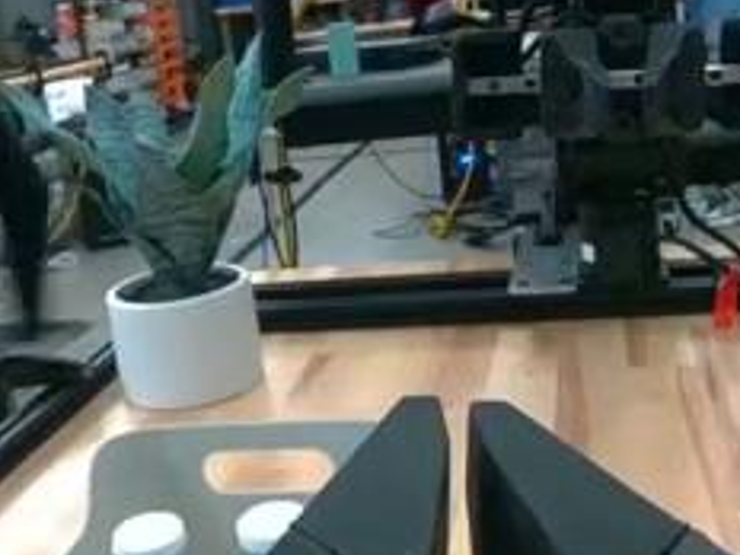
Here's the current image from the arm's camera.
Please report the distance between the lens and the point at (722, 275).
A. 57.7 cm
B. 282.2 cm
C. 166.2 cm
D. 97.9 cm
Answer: A.
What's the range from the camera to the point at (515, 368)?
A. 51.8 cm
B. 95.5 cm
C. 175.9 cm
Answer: A.
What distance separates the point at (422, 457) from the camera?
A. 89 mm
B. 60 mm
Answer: A.
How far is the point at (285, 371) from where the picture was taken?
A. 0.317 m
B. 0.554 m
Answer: B.
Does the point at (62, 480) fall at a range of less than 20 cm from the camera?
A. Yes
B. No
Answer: B.
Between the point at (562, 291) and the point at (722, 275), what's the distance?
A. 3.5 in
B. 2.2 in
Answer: A.
